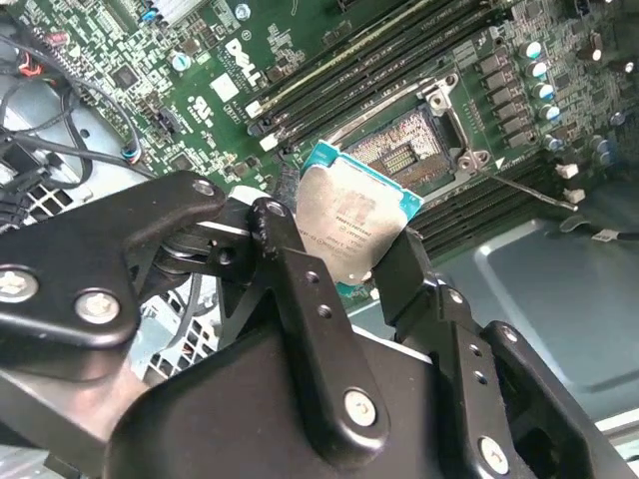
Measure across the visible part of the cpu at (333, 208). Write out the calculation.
Actual size ≈ 4.2 cm
Endpoints: (298, 182), (387, 250)
Size in the image = √((387 − 298)² + (250 − 182)²) = 112 px
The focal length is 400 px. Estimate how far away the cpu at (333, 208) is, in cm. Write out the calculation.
Distance = focal length × actual size ÷ size in the image = 400 × 4.2 ÷ 112 = 15.0 cm
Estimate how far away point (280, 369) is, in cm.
7.0
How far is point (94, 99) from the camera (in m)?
0.236
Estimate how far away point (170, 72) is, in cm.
23.0
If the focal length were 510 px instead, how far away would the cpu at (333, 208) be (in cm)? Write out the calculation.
Distance = focal length × actual size ÷ size in the image = 510 × 4.2 ÷ 112 = 19.1 cm
